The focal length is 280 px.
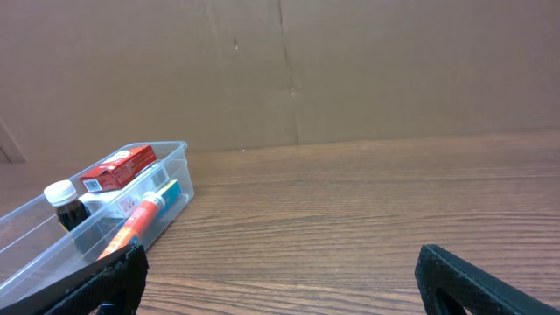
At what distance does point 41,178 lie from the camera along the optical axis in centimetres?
70.0

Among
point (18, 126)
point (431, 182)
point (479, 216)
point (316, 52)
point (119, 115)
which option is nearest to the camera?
point (479, 216)

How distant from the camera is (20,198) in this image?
61.3 cm

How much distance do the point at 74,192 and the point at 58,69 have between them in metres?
0.473

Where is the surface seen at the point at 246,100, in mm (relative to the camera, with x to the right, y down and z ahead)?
(-67, -121, 613)

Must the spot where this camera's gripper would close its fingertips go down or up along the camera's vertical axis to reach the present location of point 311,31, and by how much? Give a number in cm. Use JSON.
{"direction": "up", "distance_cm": 26.8}

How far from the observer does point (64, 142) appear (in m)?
0.769

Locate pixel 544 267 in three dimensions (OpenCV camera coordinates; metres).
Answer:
(0.267, 0.111, 0.282)

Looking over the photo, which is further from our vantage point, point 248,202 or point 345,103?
point 345,103

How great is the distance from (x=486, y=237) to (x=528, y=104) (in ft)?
1.127

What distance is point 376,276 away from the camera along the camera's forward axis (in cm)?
30.2

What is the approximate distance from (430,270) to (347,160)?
0.466 meters

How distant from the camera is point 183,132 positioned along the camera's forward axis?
68.2 cm

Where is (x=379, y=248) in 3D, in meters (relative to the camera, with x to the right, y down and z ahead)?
(0.121, 0.109, 0.336)

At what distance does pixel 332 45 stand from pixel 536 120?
1.332ft

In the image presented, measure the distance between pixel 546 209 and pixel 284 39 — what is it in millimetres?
473

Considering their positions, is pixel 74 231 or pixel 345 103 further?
pixel 345 103

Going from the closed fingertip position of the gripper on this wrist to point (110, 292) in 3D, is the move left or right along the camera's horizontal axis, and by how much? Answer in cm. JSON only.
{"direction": "left", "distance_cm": 4.5}

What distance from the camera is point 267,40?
54.9 cm

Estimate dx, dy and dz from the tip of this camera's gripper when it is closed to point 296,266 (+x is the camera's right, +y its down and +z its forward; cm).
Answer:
(2.2, 9.3, 23.6)

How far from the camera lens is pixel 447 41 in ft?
1.615

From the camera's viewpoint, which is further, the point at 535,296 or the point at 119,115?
the point at 119,115

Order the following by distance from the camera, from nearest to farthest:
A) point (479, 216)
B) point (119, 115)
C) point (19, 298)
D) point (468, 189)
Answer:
point (19, 298) → point (479, 216) → point (468, 189) → point (119, 115)

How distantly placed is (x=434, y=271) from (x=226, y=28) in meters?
0.568

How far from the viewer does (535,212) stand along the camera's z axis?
35.0 centimetres

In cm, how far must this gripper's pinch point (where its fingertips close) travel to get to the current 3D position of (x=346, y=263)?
25.6

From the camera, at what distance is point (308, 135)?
624 mm
